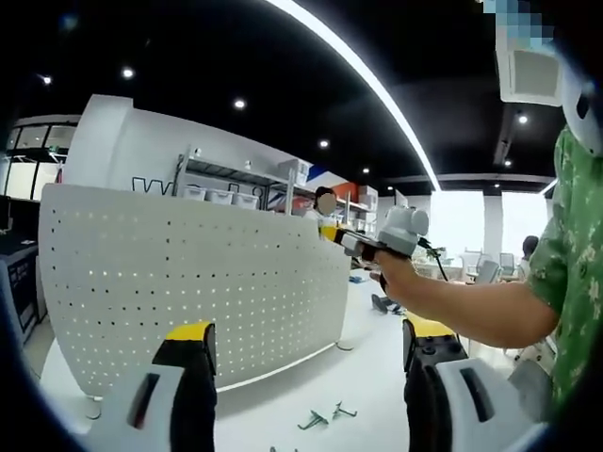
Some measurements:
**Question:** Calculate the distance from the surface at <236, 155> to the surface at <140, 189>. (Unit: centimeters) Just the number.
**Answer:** 152.9

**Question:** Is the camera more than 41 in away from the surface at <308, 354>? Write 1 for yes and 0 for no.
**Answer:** 0

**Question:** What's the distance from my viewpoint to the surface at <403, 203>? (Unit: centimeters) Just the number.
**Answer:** 208.7

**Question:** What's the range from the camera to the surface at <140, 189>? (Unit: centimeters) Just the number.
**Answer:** 179.6

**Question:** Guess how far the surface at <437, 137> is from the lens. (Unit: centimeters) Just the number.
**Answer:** 265.1

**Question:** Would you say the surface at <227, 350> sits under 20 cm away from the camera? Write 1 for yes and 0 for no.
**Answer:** 0

